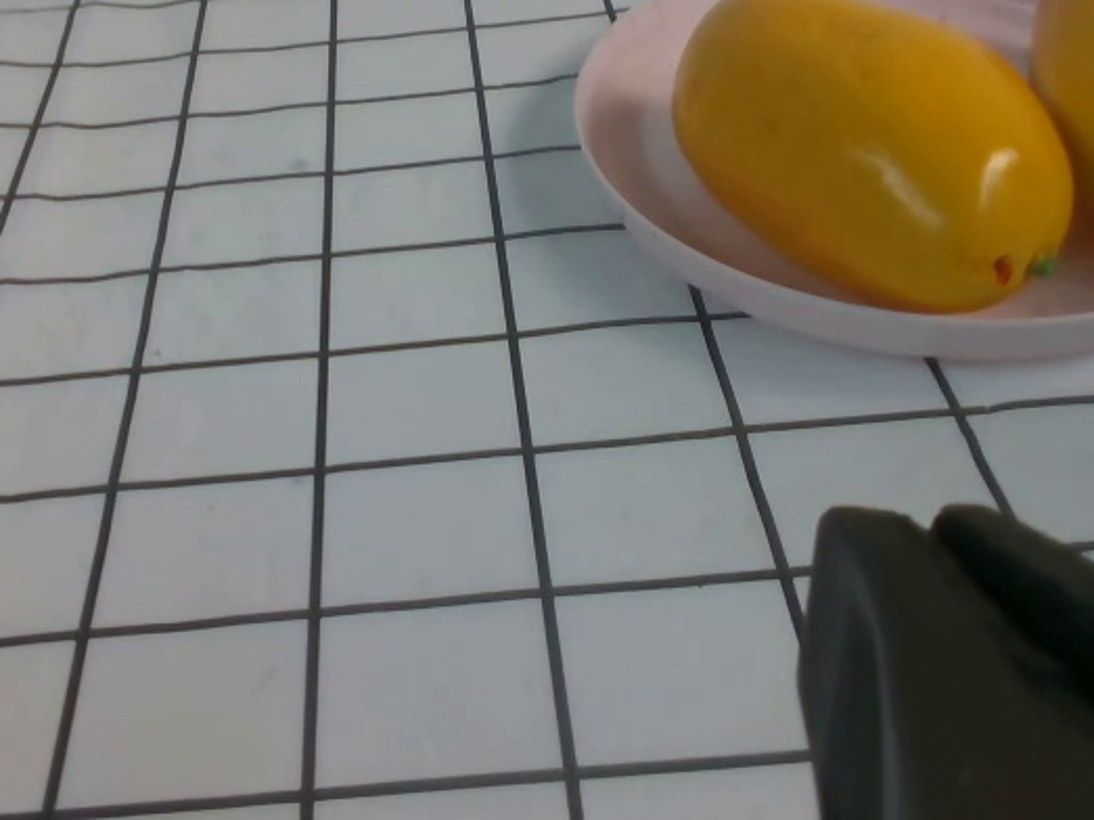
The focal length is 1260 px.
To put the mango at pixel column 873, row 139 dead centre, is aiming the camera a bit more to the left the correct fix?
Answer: no
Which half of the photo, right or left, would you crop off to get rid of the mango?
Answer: right
